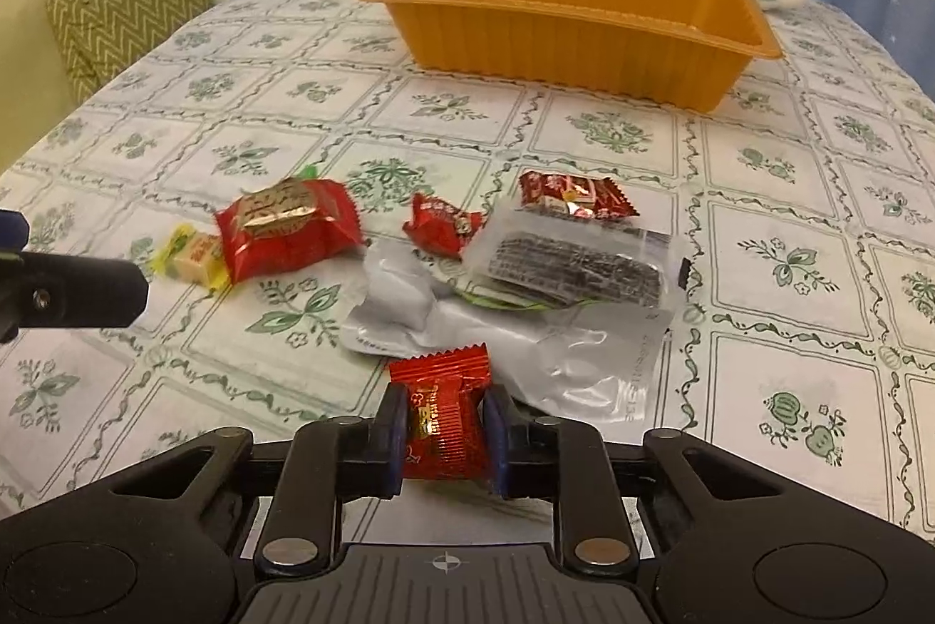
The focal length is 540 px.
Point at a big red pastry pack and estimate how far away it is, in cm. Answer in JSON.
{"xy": [287, 227], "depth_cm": 21.2}
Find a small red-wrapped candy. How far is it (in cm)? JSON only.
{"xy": [444, 418], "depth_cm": 13.1}
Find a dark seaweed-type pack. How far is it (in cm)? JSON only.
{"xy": [579, 270], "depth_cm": 19.4}
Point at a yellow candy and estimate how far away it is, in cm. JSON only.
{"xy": [194, 259], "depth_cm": 22.0}
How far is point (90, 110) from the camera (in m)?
0.372
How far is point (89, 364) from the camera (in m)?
0.194
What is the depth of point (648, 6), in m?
0.411
